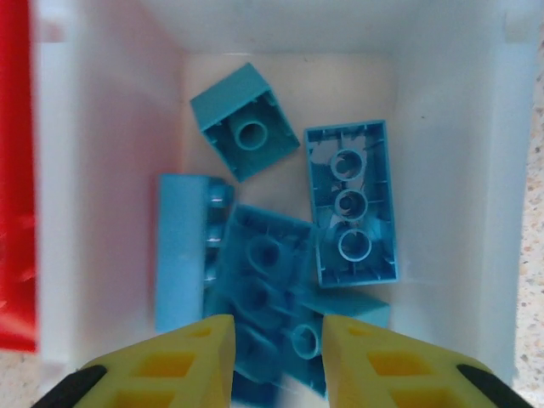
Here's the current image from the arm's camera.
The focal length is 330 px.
Work out how far the smooth-walled white bin at pixel (442, 170) is from the camera's viewpoint. Measure in cm. Format: JSON
Answer:
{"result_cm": 9.9}
From where this photo was taken, how far away is the surface at (63, 40)? Measure in cm. Format: JSON
Answer:
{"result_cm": 8.3}
Depth estimate for the surface at (441, 307), please. Measure in cm. Format: JSON
Answer:
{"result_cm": 9.7}
quick q: the surface at (337, 245) farther from cam than the surface at (29, 104)? Format: JSON
Answer:
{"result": true}
which is nearer, the surface at (76, 72) or the surface at (337, 212)
Format: JSON
Answer:
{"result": "surface at (76, 72)"}
What depth would a depth sensor at the camera report for the surface at (68, 251)? Measure in cm. Format: JSON
Answer:
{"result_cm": 8.7}
